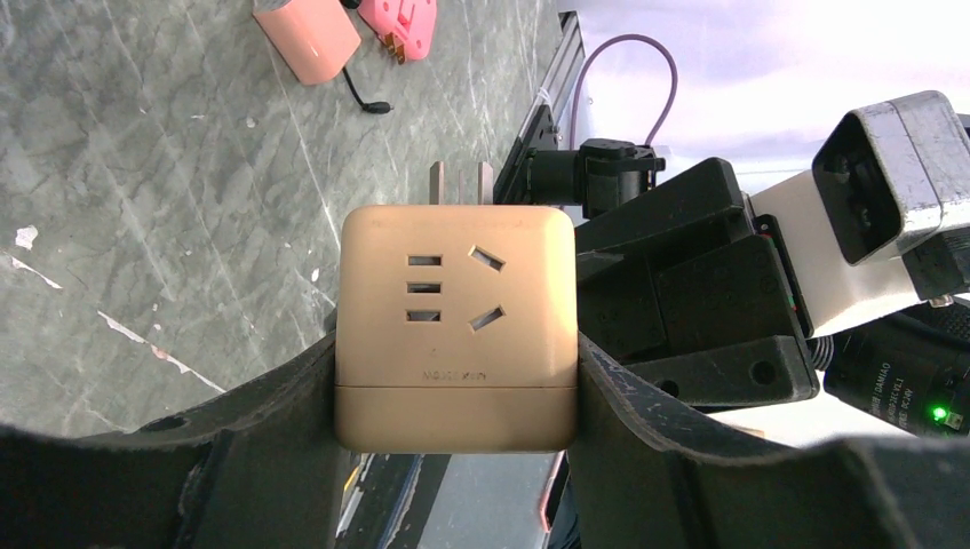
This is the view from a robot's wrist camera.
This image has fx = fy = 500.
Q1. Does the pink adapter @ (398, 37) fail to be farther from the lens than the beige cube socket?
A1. No.

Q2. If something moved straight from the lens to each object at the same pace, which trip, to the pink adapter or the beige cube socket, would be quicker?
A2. The beige cube socket.

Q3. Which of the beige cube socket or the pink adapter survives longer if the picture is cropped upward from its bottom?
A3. The pink adapter.

